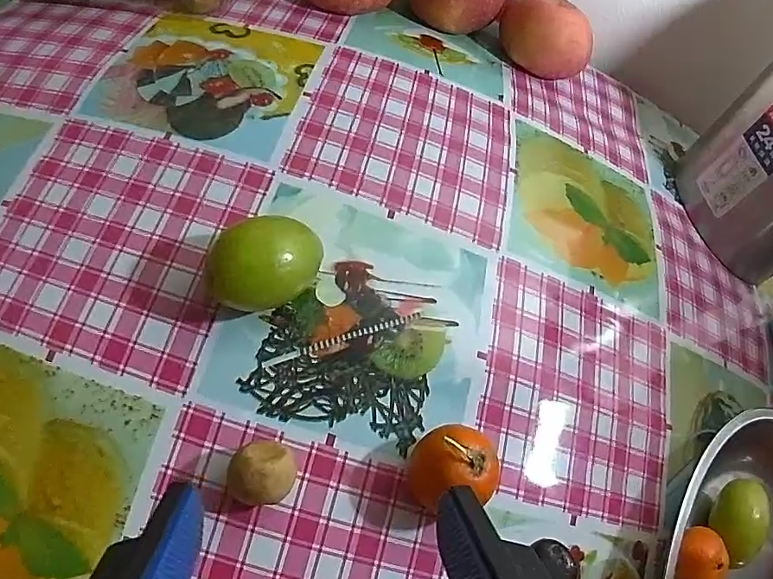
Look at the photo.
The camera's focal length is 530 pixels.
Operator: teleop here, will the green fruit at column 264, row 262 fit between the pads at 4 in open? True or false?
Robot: true
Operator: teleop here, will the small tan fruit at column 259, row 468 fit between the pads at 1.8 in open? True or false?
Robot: true
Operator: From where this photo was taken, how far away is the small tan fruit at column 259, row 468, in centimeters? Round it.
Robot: Roughly 19 cm from the viewpoint.
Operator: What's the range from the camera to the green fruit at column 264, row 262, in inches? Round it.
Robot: 8 in, roughly.
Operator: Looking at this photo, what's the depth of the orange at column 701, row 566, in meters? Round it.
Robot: Somewhere near 0.19 m.
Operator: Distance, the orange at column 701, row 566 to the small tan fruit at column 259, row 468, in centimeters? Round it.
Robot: That's roughly 22 cm.
